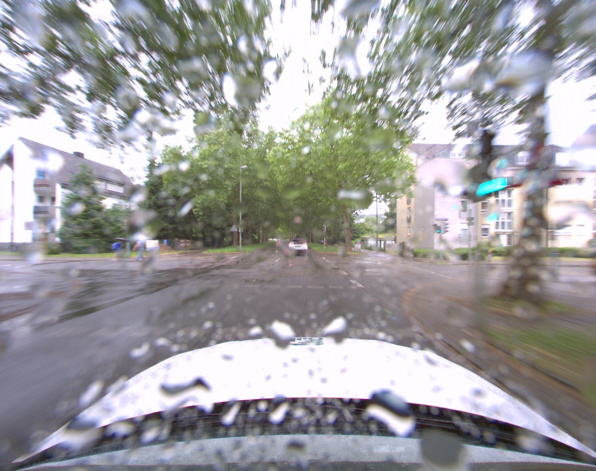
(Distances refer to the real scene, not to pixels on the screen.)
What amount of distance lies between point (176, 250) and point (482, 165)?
36112mm

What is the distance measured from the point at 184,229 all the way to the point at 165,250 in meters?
12.8

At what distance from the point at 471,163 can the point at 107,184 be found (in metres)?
41.2

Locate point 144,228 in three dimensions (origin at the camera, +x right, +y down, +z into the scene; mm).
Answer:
(-19828, -890, 34042)

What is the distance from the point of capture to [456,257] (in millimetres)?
21882

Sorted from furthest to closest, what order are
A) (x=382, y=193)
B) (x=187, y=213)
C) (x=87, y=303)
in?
(x=187, y=213), (x=382, y=193), (x=87, y=303)

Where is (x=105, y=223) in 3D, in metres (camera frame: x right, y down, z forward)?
(-20.89, -1.29, 28.56)

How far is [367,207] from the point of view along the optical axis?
1308 inches

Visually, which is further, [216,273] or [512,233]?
[512,233]

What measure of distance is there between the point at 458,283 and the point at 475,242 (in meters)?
6.18

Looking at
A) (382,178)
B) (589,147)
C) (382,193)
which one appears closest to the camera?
(589,147)

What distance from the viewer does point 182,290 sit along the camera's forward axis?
780cm

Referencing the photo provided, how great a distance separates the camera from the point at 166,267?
46.3ft

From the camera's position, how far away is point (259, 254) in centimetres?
2500

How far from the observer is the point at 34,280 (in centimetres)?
949

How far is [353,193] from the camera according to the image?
94.9 ft

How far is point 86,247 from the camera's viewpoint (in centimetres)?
2654

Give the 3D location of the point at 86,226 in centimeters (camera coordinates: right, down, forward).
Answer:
(-2139, -83, 2662)

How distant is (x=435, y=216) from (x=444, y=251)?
23.0 feet

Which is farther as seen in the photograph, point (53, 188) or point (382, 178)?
point (53, 188)

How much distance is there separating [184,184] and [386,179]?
2864 centimetres

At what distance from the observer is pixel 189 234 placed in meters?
42.7
